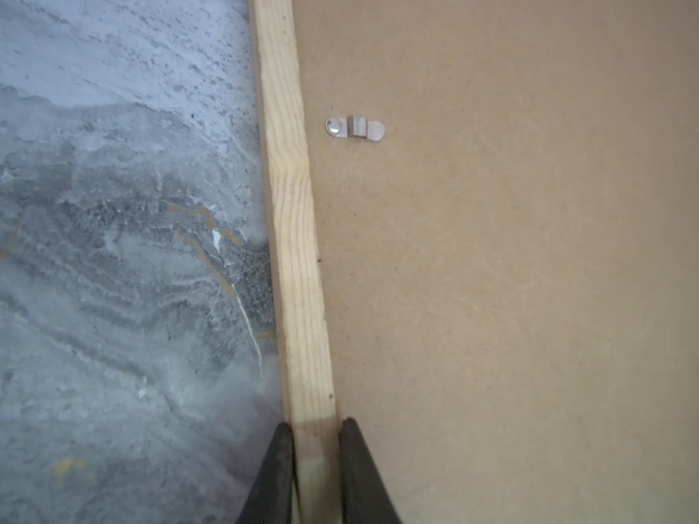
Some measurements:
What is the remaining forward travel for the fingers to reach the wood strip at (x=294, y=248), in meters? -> approx. 0.029 meters
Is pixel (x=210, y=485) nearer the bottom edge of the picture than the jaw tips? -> yep
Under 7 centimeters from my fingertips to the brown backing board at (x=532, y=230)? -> nope
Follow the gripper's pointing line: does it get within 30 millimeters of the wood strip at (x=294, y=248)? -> nope
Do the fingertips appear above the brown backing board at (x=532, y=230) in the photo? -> nope
